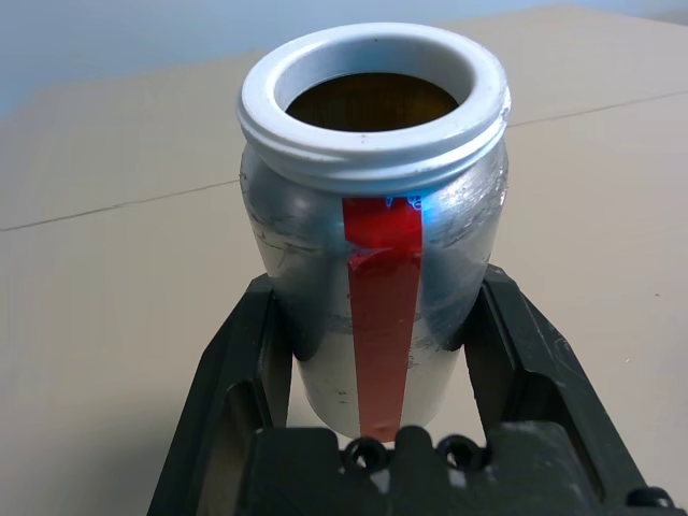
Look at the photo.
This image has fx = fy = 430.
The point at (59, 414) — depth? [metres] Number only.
0.214

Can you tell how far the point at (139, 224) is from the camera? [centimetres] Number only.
34.1

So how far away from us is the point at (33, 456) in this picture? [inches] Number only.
7.8

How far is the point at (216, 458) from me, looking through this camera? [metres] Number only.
0.068

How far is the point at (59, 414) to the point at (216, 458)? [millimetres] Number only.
198

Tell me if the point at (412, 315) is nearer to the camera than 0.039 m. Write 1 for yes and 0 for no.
0

